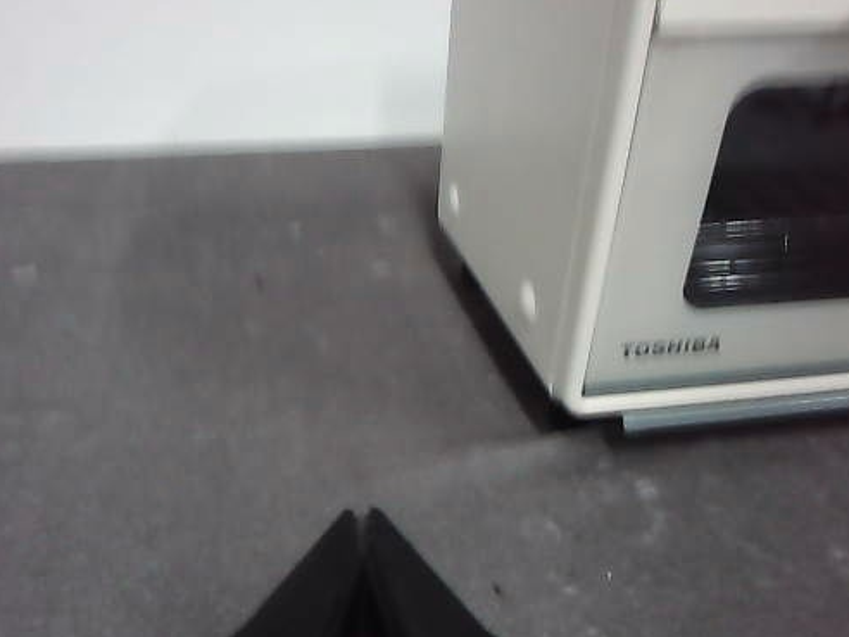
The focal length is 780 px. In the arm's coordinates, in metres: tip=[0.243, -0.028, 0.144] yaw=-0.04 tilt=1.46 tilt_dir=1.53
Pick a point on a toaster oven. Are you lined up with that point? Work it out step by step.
Toaster oven: at (670, 187)
Going straight down, the gripper lands: below the image
Error right in the image ≈ 0.104 m
Error up in the image ≈ 0.166 m
Image right, in the arm's axes = (cos(yaw), sin(yaw)) = (cos(-0.04), sin(-0.04)) = (0.999, -0.040)
Image up, in the arm's axes = (-sin(yaw), cos(yaw)) = (0.040, 0.999)
Move = error right * image right + error up * image up = 0.104 * (0.999, -0.040) + 0.166 * (0.040, 0.999) = (0.111, 0.162) m
Target = tip + move = (0.243, -0.028) + (0.111, 0.162) = (0.354, 0.134) m
Length of the move = sqrt(0.111^2 + 0.162^2) = 0.196 m
Lined up (within 0.02 m)? 0.196 >= 0.02, so no
